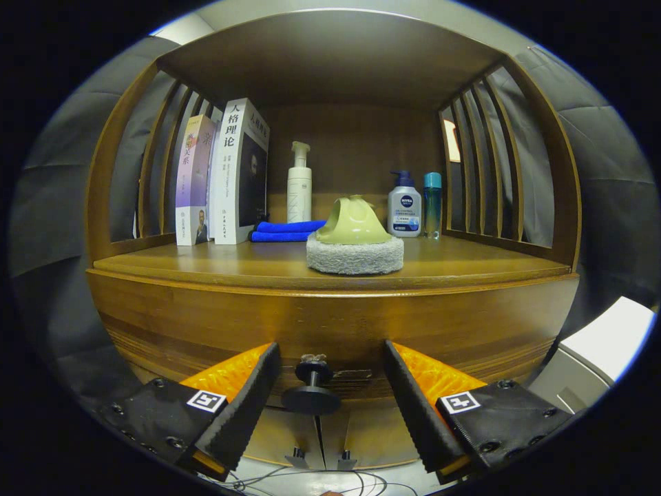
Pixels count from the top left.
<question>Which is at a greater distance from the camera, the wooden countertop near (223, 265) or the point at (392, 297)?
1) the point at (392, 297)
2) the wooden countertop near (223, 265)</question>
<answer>2)</answer>
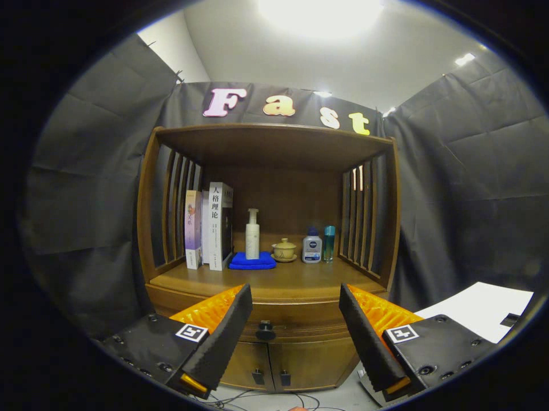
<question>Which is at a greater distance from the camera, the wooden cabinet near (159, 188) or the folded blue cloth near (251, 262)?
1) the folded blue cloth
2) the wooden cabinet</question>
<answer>2)</answer>
